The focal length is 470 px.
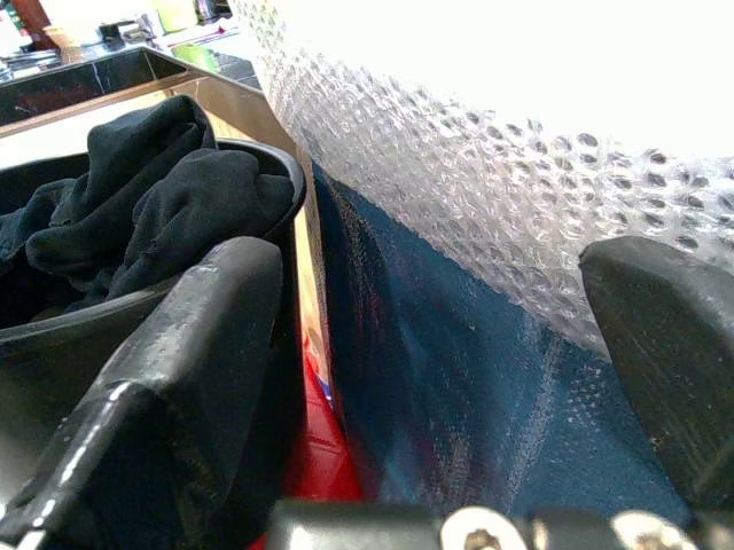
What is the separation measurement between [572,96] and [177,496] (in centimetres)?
10.9

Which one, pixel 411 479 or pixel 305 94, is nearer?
pixel 305 94

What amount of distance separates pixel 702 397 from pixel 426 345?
170mm

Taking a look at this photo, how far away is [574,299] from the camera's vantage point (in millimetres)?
134

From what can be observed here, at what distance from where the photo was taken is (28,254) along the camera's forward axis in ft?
0.982

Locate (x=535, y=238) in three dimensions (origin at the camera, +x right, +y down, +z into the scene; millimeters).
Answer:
(51, -8, 135)

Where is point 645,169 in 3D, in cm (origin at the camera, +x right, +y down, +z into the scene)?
(6.1, -2.1, 9.7)

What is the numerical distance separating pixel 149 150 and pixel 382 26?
0.728ft

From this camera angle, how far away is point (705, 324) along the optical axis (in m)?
0.066

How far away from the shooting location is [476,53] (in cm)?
11.8

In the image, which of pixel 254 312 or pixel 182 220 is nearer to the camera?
pixel 254 312

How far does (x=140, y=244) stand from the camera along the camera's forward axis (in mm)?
223

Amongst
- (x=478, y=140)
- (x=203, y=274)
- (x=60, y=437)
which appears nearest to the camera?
(x=60, y=437)

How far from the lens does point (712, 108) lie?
81mm

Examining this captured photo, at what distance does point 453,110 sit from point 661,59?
0.060 m

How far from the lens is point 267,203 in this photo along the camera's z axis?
250 mm

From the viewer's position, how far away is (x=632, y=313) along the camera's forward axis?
0.277ft

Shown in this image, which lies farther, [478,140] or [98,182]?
[98,182]

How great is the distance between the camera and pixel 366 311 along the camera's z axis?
0.293 meters

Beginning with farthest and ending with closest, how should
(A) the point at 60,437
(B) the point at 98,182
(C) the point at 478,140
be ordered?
(B) the point at 98,182 > (C) the point at 478,140 > (A) the point at 60,437

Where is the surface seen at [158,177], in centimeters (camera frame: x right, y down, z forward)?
(-13.4, -5.9, 30.0)

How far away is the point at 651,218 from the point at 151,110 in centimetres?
31.6

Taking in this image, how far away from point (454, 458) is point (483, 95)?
197 millimetres
